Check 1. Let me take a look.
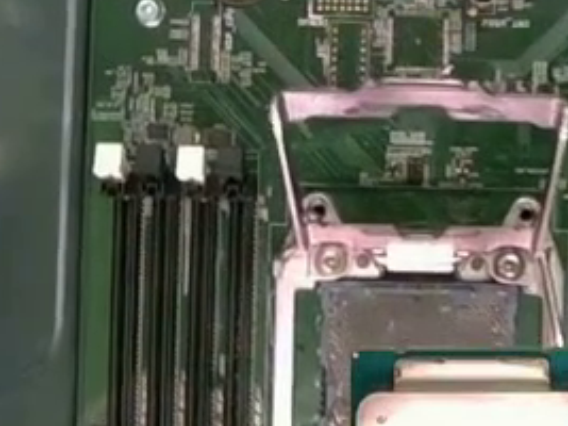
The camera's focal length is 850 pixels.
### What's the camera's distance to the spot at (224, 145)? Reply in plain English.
Roughly 22.9 cm from the viewpoint.

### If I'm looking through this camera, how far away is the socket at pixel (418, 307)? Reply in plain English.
Around 22.2 cm.

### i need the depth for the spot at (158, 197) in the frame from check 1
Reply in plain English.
Approximately 22.6 cm.

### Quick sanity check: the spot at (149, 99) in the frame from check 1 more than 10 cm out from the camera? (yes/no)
yes

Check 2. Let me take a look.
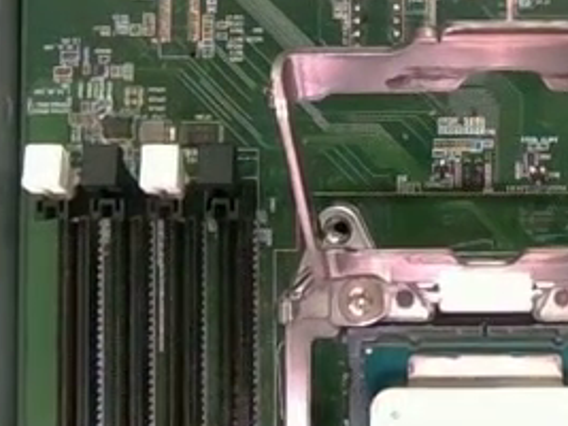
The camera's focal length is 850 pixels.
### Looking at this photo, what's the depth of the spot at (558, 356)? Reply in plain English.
Roughly 15.4 cm.

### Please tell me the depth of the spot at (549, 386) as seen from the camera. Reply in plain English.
About 15.0 cm.

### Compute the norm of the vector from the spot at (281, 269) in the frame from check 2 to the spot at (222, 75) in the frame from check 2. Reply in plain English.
Just about 3.9 cm.

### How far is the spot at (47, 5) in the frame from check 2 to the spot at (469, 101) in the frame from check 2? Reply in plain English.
My estimate is 8.5 cm.

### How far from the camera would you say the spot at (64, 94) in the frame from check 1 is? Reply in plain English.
Maybe 22.8 cm.

